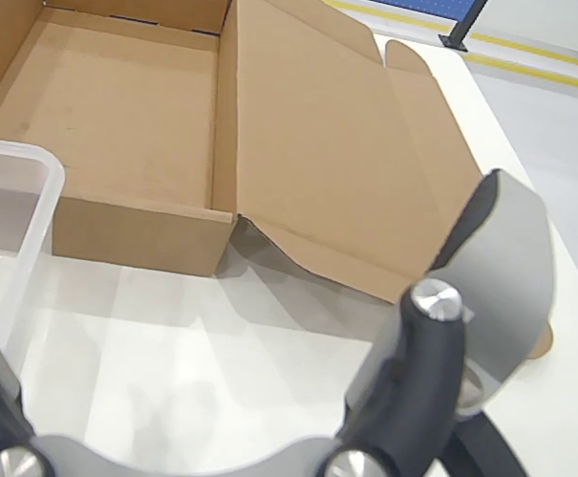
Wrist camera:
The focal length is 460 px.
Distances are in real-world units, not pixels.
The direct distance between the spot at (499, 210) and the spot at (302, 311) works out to 24cm.
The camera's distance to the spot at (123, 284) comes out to 30cm.
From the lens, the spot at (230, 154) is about 32cm away.
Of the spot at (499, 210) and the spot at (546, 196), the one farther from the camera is the spot at (546, 196).
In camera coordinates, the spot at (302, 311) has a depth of 33cm.
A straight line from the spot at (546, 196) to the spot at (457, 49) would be 105cm long.
